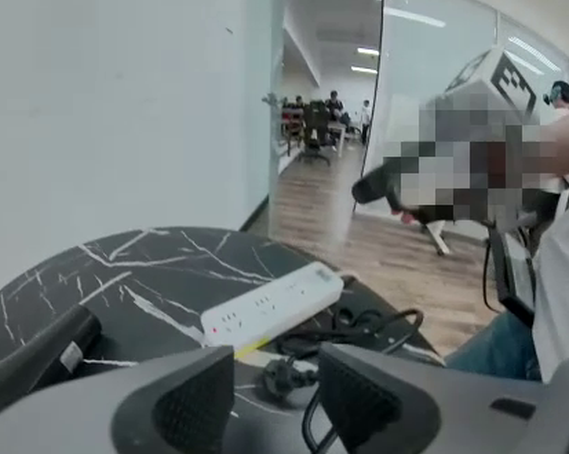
estimated depth of the spot at (x=115, y=219): 50.9 cm.
straight-line distance the spot at (x=236, y=74) to the spot at (x=447, y=275): 198.8 cm.
measured depth of the spot at (x=369, y=84): 343.9 cm.
far object the spot at (x=255, y=242) vs the spot at (x=447, y=275): The spot at (x=447, y=275).
depth reading for the spot at (x=236, y=74): 104.5 cm.
the spot at (x=369, y=84) to the spot at (x=131, y=352) dist: 468.0 cm.
farther from camera (the spot at (x=338, y=237) vs the spot at (x=131, y=352)): The spot at (x=338, y=237).
